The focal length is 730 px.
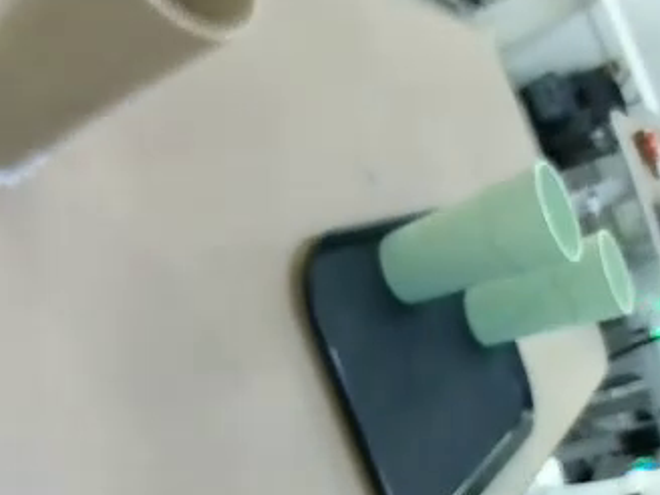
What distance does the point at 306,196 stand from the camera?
1.915 ft

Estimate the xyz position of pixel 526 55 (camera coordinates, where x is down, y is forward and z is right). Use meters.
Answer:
(-1.121, 4.039, 1.092)

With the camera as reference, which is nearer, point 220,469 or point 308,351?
point 220,469

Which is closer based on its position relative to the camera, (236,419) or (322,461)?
(236,419)

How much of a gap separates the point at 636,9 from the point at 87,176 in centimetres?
421.6

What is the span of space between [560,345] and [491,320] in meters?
0.283

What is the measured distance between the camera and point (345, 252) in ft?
1.960

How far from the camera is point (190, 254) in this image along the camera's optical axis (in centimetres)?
45.6

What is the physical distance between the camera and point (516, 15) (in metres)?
3.947

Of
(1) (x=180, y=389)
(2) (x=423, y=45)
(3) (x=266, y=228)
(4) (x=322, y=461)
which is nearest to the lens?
(1) (x=180, y=389)

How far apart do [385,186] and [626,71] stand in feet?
11.557

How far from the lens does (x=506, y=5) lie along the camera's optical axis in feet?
13.068

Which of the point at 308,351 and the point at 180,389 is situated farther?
the point at 308,351

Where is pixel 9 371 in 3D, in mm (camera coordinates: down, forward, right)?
(55, 326, -154)

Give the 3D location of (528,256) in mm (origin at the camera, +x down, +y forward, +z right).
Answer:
(6, 561, 154)

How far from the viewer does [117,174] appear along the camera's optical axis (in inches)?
16.86

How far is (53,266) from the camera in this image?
0.369m

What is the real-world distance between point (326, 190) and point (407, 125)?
0.696 ft

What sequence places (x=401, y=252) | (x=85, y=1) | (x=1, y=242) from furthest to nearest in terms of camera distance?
(x=401, y=252)
(x=1, y=242)
(x=85, y=1)

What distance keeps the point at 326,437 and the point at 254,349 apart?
0.278ft

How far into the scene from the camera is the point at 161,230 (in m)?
0.443

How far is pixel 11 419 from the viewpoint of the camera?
1.042 ft

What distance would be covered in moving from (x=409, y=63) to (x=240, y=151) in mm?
382
